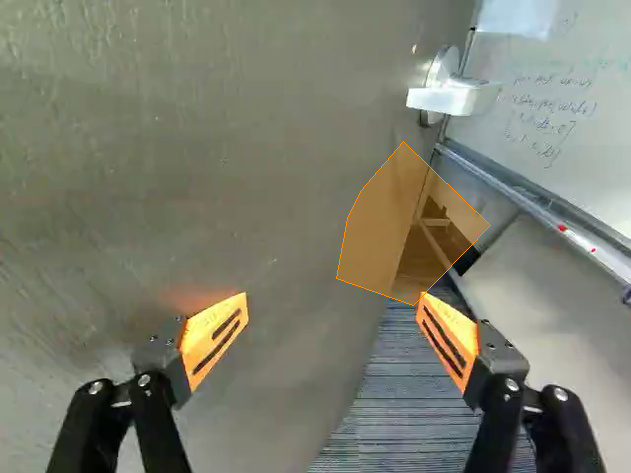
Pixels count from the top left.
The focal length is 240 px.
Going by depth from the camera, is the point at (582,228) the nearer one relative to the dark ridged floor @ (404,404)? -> yes
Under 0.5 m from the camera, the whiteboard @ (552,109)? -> no
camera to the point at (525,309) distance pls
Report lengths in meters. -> 0.990 m
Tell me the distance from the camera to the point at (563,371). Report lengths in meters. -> 0.810 m
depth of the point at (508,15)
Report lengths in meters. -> 0.972 m
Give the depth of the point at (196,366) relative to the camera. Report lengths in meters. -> 0.130 m
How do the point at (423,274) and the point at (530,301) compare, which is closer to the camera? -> the point at (530,301)
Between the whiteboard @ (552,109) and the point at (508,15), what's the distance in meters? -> 0.575 m
